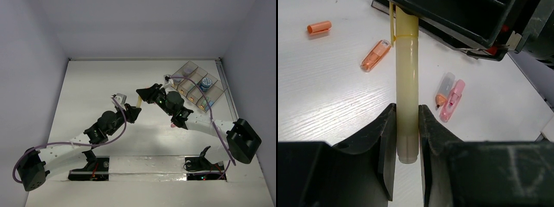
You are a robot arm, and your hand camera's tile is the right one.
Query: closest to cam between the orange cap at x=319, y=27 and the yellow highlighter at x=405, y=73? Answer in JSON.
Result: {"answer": "yellow highlighter"}
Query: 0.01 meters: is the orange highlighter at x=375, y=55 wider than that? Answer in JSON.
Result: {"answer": true}
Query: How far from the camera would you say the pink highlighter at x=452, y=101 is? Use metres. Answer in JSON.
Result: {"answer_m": 0.428}
